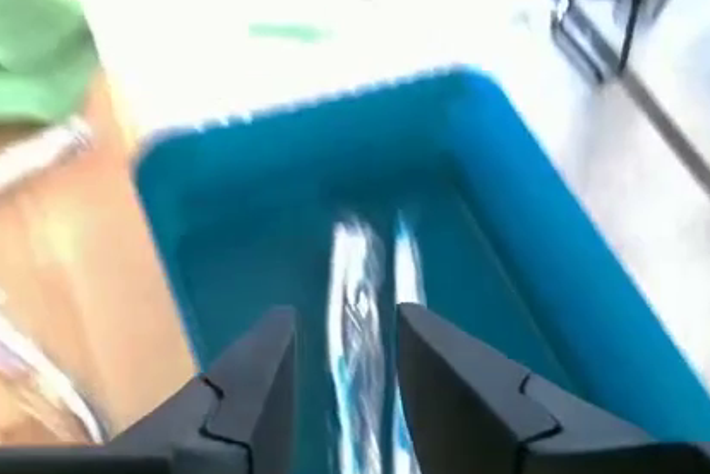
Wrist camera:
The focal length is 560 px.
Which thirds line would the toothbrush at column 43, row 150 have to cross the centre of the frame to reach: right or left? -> right
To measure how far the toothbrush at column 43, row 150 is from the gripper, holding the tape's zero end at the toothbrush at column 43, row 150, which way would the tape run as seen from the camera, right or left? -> right
